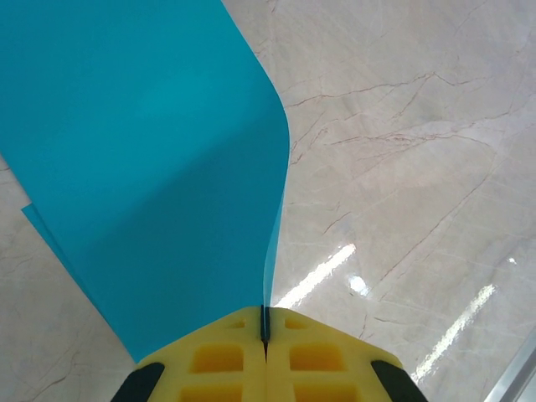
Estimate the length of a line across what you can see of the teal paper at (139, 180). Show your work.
True size ≈ 10.0 cm
Endpoints: (19, 180), (284, 180)
Apparent size = 284 − 19 = 265 px
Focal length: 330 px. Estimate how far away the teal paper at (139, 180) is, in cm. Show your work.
Depth = focal length × true size ÷ apparent size = 330 × 10.0 ÷ 265 = 12.5 cm
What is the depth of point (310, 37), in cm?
16.1
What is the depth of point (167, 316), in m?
0.12
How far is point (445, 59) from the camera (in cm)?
19.2
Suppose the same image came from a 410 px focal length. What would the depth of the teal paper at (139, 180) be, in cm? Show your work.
Depth = focal length × true size ÷ apparent size = 410 × 10.0 ÷ 265 = 15.5 cm
